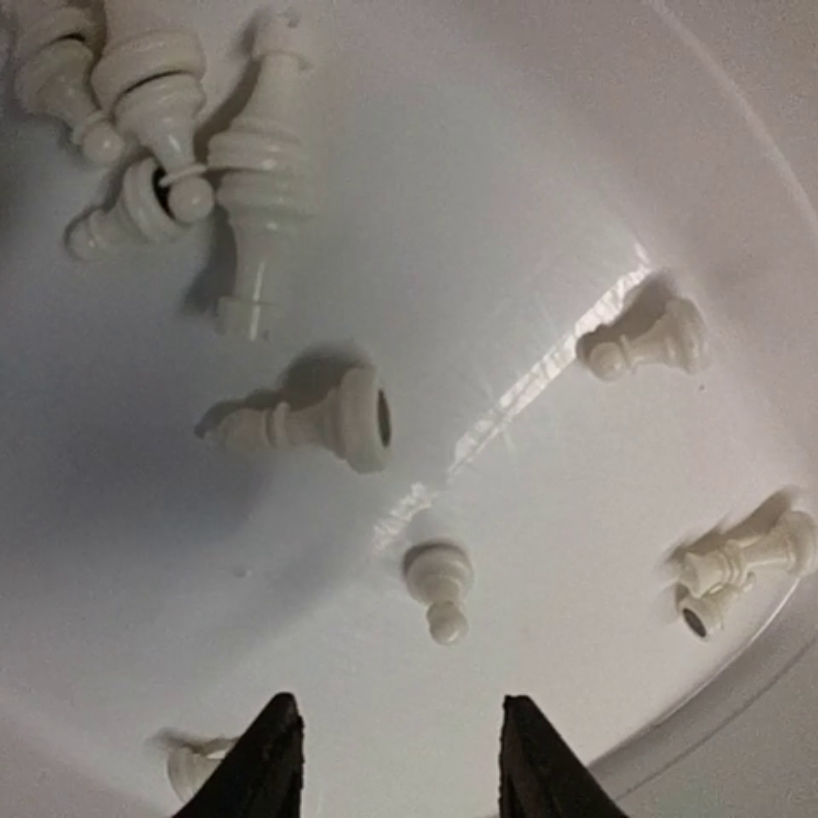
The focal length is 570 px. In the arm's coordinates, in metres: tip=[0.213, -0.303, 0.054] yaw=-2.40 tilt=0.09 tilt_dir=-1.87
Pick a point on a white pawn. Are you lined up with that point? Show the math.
White pawn: at (675, 341)
Where the gripper would land: (390, 581)
Error right in the image ≈ 0.059 m
Error up in the image ≈ 0.060 m
Image right, in the arm's axes = (cos(yaw), sin(yaw)) = (cos(-2.40), sin(-2.40)) = (-0.737, -0.675)
Image up, in the arm's axes = (-sin(yaw), cos(yaw)) = (0.675, -0.737)
Move = error right × image right + error up × image up = 0.059 × (-0.737, -0.675) + 0.060 × (0.675, -0.737) = (-0.003, -0.084) m
Target = tip + move = (0.213, -0.303) + (-0.003, -0.084) = (0.210, -0.387) m
Length of the move = √((-0.003)² + (-0.084)²) = 0.084 m
Lined up (within 0.02 m)? 0.084 ≥ 0.02, so no
